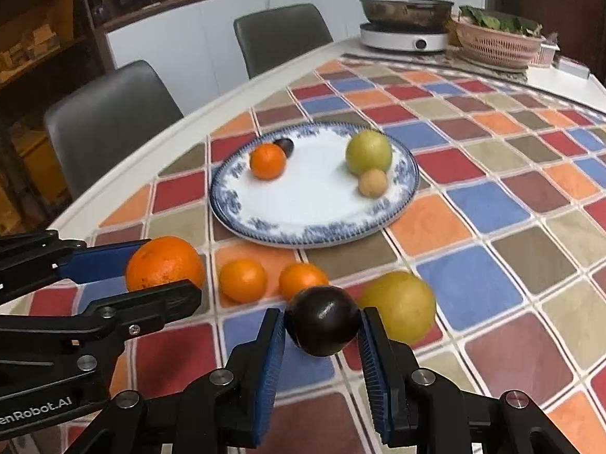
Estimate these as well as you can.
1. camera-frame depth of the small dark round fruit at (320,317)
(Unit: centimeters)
Looks like 10.6 cm.
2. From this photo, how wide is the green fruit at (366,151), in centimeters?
Looks like 4.8 cm.
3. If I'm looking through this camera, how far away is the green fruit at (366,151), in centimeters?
Estimated at 30.8 cm.
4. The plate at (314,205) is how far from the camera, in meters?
That's 0.309 m.
